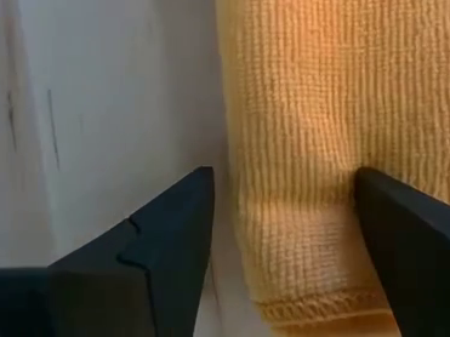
(1) Estimate how far the yellow towel at <434, 21> sits to the left or right of the gripper tips. (in centimetres) Tell me briefly.
Solution: Should be 3.6 centimetres right.
(2) What advance is still needed to bring the fingertips level with the yellow towel at <434, 21> in centimetres? Tell me briefly.
Solution: Estimated 0.9 centimetres.
(3) in the cam frame, jaws up or down toward the yellow towel at <434, 21>
Answer in a sentence.
Solution: It has to go up to point at the yellow towel at <434, 21>.
